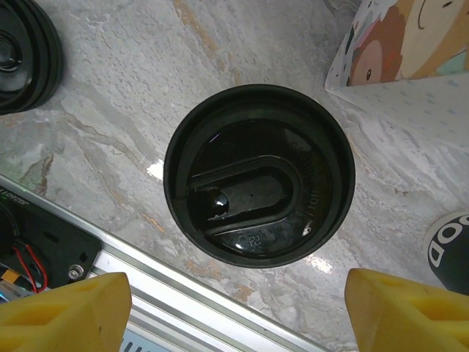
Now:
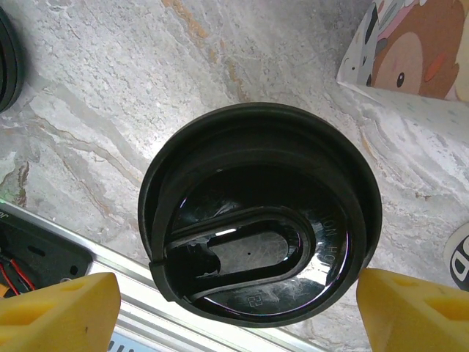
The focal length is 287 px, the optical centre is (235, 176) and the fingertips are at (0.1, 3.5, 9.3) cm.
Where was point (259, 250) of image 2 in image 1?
[260, 192]
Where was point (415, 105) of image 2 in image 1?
[381, 94]
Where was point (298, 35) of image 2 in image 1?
[292, 50]
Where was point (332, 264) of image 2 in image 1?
[315, 208]
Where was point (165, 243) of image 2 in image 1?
[187, 183]
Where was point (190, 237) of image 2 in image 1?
[206, 181]
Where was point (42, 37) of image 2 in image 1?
[79, 46]
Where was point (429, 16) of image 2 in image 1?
[385, 27]
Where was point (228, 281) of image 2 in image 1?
[234, 220]
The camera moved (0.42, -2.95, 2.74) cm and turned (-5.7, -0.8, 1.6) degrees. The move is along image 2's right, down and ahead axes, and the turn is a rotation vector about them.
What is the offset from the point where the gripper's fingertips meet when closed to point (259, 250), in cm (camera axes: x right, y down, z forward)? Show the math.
Same point in image 1: (260, 192)
Lens distortion: small
With the camera's turn undone = (260, 192) rotated by (5.7, 0.8, -1.6) degrees = (264, 163)
Shift in y = 163 - 250 = -87 px
Pixels from centre = 163 - 176 = -13 px
Depth = (focal length * move down - pixels from centre * move ahead) / shift = (287 * (-2.95) - (-13) * 2.74) / (-87) = (-846.65 - (-35.62)) / (-87) = -811.03 / (-87) = 9.3 cm
Right of the camera = (x - centre x) * depth / focal length = (259 - 235) * 9.3 / 287 = 0.8 cm
Down from the camera = (y - centre y) * depth / focal length = (250 - 176) * 9.3 / 287 = 2.4 cm
Offset = (right, down, depth) - fingertips = (0.8, 2.4, 9.3) - (0.1, 3.5, 9.3) = (0.7, -1.1, 0.0) cm
If I closed now, would that point be between the fingertips? maybe
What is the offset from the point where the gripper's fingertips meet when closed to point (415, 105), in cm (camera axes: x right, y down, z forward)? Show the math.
Same point in image 1: (381, 94)
Lens distortion: small
With the camera's turn undone = (381, 94) rotated by (5.7, 0.8, -1.6) degrees = (389, 57)
Shift in y = 57 - 105 = -48 px
Pixels from centre = 57 - 176 = -119 px
Depth = (focal length * move down - pixels from centre * move ahead) / shift = (287 * (-2.95) - (-119) * 2.74) / (-48) = (-846.65 - (-326.06)) / (-48) = -520.59 / (-48) = 10.8 cm
Right of the camera = (x - centre x) * depth / focal length = (415 - 235) * 10.8 / 287 = 6.8 cm
Down from the camera = (y - centre y) * depth / focal length = (105 - 176) * 10.8 / 287 = -2.7 cm
Offset = (right, down, depth) - fingertips = (6.8, -2.7, 10.8) - (0.1, 3.5, 9.3) = (6.7, -6.2, 1.5) cm
If I closed now, would that point be between the fingertips? no
